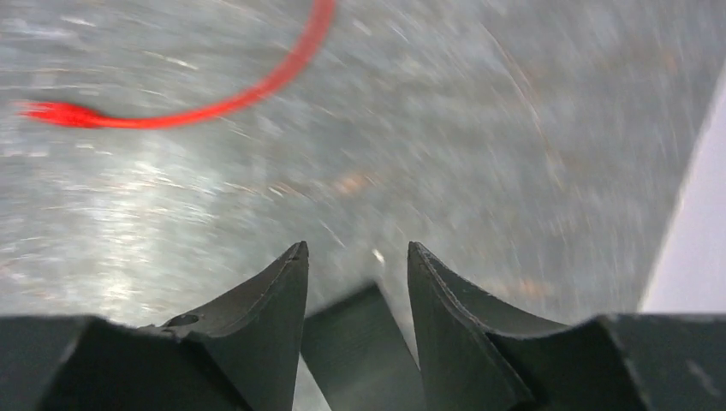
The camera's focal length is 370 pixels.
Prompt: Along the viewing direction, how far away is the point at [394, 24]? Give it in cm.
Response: 25.1 cm.

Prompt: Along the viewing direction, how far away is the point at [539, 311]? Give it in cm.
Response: 29.5 cm.

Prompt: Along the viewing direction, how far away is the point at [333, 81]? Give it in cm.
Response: 24.9 cm.

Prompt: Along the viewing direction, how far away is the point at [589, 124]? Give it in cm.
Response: 28.3 cm.

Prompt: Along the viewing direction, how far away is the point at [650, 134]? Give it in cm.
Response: 29.3 cm.

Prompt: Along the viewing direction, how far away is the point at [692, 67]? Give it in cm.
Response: 29.2 cm.

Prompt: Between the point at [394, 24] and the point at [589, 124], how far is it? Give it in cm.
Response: 16.8 cm.

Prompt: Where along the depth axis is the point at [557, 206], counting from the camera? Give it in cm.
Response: 28.7 cm.

